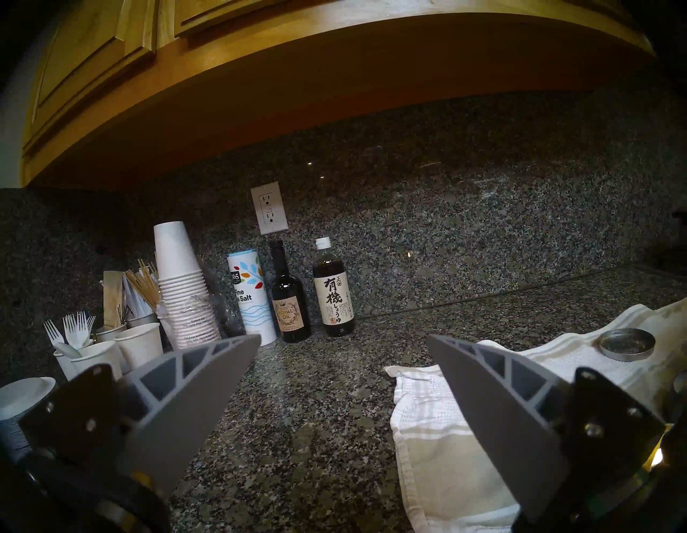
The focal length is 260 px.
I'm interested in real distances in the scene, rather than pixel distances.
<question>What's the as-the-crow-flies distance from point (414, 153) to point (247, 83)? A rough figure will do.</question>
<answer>36 centimeters.</answer>
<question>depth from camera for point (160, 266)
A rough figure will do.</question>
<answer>48 centimeters.</answer>
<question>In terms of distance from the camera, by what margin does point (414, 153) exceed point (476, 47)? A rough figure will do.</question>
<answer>21 centimeters.</answer>
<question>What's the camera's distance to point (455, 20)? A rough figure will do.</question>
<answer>27 centimeters.</answer>
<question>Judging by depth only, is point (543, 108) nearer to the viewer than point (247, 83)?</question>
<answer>No.</answer>
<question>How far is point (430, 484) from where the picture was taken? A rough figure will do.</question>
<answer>18 centimeters.</answer>
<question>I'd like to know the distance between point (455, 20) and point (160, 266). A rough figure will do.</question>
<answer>63 centimeters.</answer>
